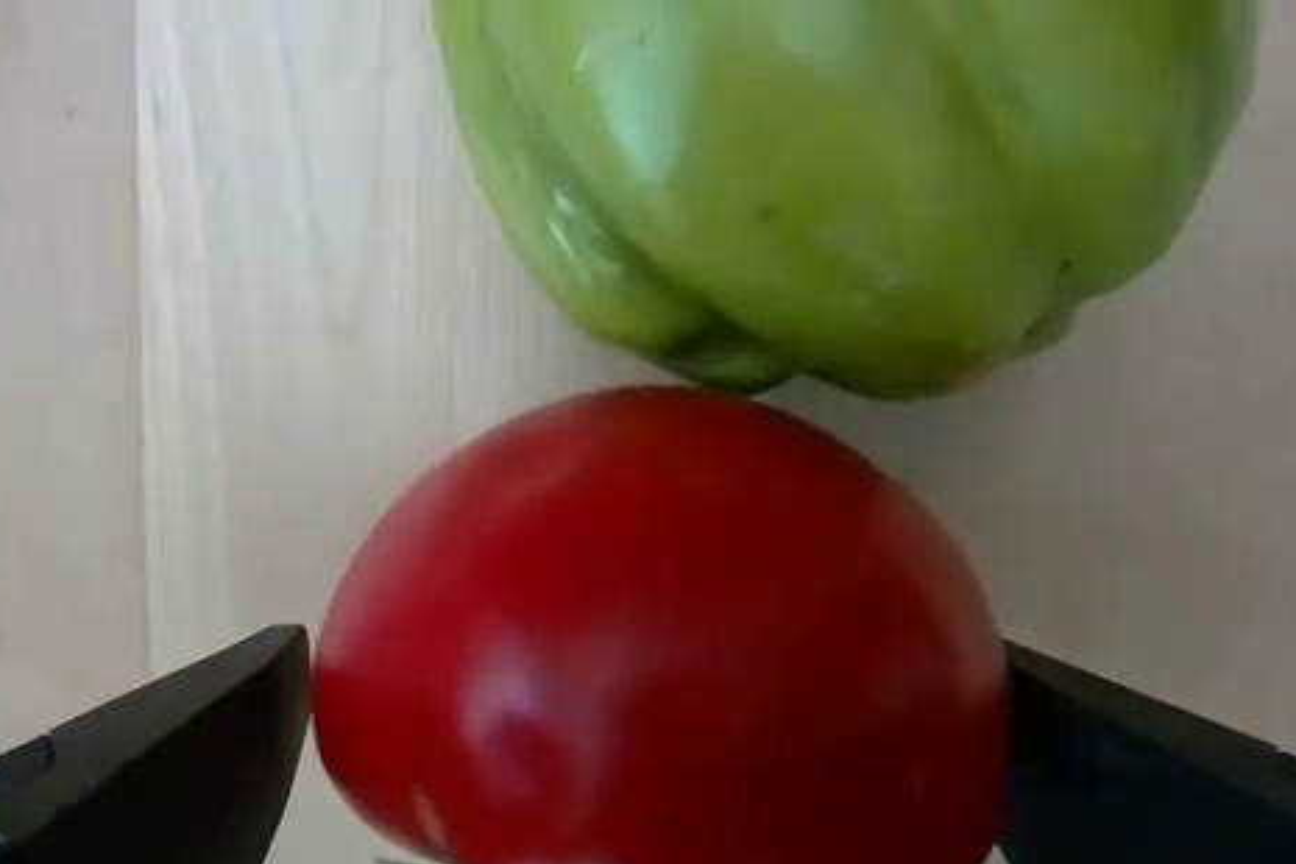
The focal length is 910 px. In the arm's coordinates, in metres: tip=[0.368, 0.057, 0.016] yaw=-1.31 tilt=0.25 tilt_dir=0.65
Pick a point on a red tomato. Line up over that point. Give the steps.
Red tomato: pixel (661, 695)
Spot straight below the gripper: (637, 668)
Offset right in the image ≈ 0.002 m
Offset up in the image ≈ 0.009 m, after correcting for the viewing angle (in raw pixels, the point is below the landing spot)
Image right, in the arm's axes = (cos(yaw), sin(yaw)) = (cos(-1.31), sin(-1.31)) = (0.258, -0.966)
Image up, in the arm's axes = (-sin(yaw), cos(yaw)) = (0.966, 0.258)
Move = offset right × image right + offset up × image up = 0.002 × (0.258, -0.966) + 0.009 × (0.966, 0.258) = (0.009, 0.000) m
Target = tip + move = (0.368, 0.057) + (0.009, 0.000) = (0.377, 0.057) m
Length of the move = √(0.009² + 0.000²) = 0.009 m
Lined up before moving (within 0.02 m)? 0.009 < 0.02, so yes
